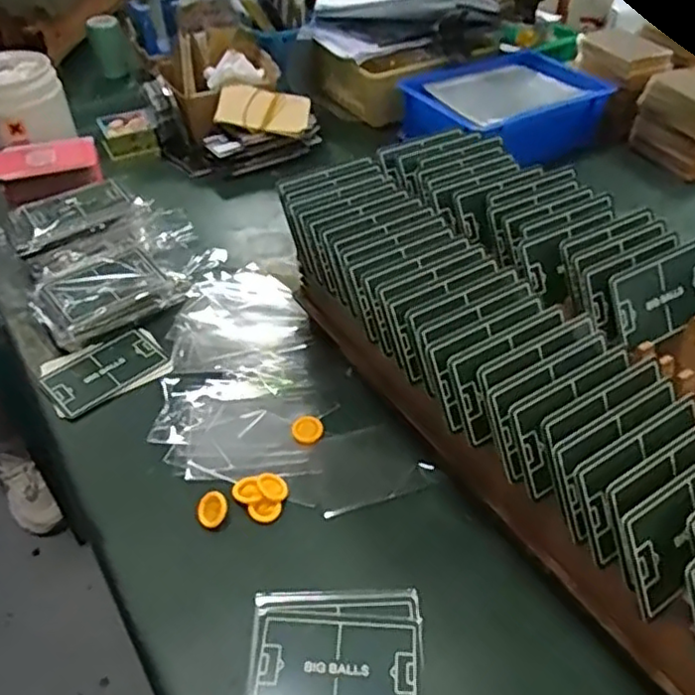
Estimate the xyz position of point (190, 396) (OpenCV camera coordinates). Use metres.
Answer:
(-0.111, 0.035, 0.460)

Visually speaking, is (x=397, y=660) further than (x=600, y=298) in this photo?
No

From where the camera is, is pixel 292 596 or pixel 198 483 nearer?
pixel 292 596

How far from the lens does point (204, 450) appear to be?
42.8cm

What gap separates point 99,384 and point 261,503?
0.546 feet

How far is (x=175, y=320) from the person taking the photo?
1.724 feet

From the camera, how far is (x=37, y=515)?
1.218 m

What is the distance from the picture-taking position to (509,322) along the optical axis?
0.361 m

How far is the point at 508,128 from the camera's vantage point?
0.639m

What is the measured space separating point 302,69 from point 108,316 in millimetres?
441

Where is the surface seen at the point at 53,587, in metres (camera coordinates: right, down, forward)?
(-0.515, 0.420, 1.139)

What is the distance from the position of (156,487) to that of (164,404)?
0.069m

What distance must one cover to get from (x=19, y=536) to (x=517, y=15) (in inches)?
46.37

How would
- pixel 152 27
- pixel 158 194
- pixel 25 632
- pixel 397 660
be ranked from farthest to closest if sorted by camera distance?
pixel 25 632, pixel 152 27, pixel 158 194, pixel 397 660

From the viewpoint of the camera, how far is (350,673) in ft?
1.074

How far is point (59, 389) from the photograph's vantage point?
1.543 feet

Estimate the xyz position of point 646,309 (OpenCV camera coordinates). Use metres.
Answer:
(0.182, -0.023, 0.396)

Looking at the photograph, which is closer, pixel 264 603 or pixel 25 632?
pixel 264 603

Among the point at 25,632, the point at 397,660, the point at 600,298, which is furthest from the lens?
the point at 25,632

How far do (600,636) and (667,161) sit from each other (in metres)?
0.521

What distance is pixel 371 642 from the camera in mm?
338

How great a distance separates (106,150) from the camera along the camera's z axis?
28.92 inches

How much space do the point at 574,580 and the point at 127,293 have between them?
0.378 metres
